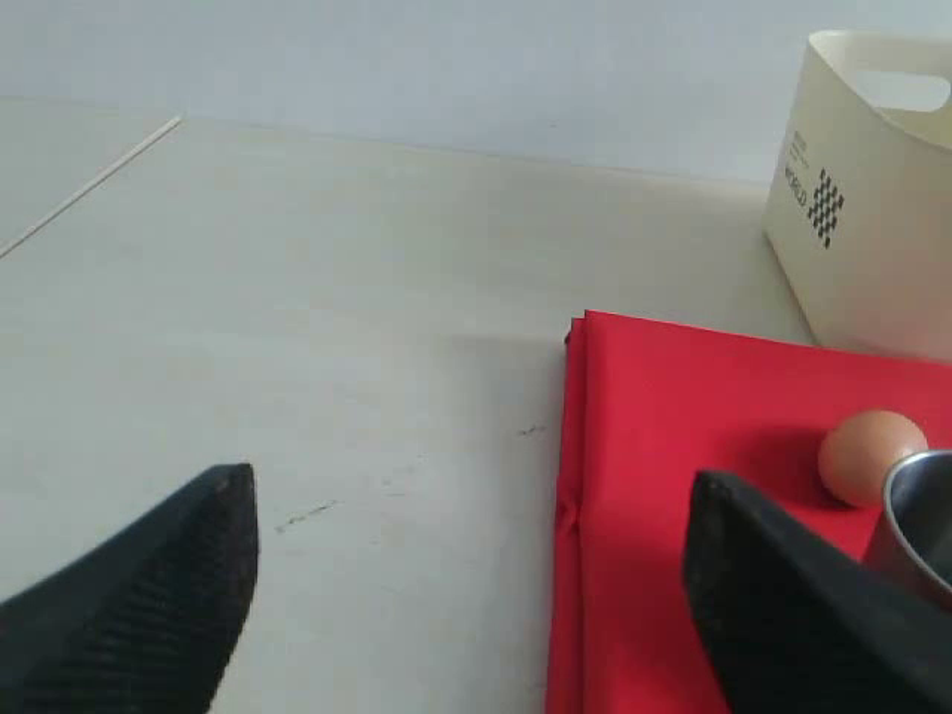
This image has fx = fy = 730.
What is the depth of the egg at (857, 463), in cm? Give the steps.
Real span ≈ 4.6 cm
Opposite edges: (833, 493), (899, 414)
Span in the image = √((899 - 833)² + (493 - 414)²) = 103 px
Distance = focal length × real span / span in the image = 730 × 4.6 / 103 = 32.6 cm
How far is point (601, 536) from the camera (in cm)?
29.6
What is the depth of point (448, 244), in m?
0.544
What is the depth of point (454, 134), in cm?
68.3
